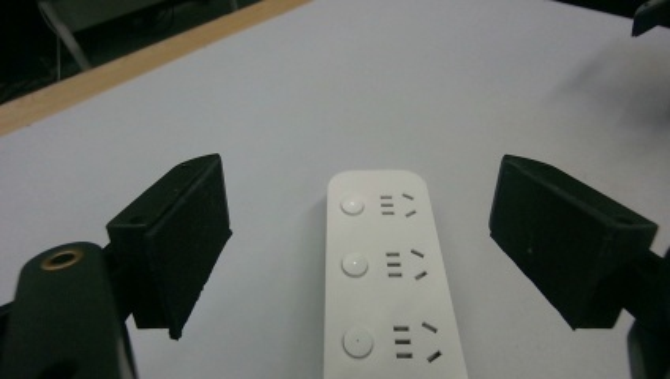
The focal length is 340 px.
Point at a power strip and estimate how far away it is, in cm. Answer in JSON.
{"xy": [392, 340], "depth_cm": 16.9}
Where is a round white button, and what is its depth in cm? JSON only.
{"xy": [356, 341], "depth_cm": 16.8}
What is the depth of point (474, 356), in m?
0.19
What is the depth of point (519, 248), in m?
0.09
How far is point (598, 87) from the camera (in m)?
0.35
